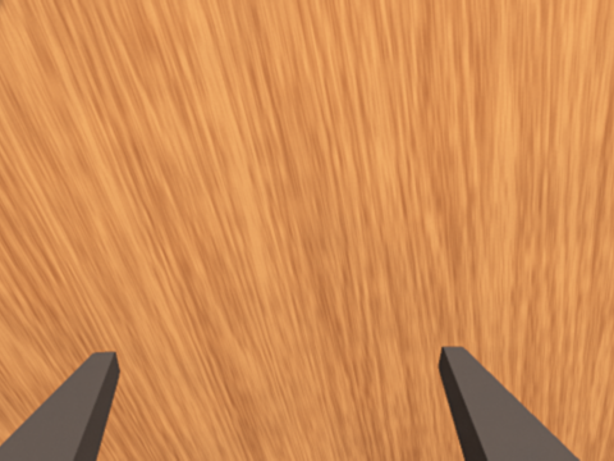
Q: Compared with the spot at pixel (7, 100), is the spot at pixel (161, 389) farther from the camera? (yes/no)
A: yes
Q: The spot at pixel (592, 63) vs the spot at pixel (574, 314): is the first one nearer the camera? (yes/no)
A: yes
Q: For this image, determine the depth of the spot at pixel (5, 185).
A: approximately 9 in
Q: Tell me if the spot at pixel (527, 206) is nearer to the camera than 20 in. (yes/no)
A: yes
Q: In the actual world, the spot at pixel (574, 314) is how far from the spot at pixel (7, 100)?
A: approximately 11 in
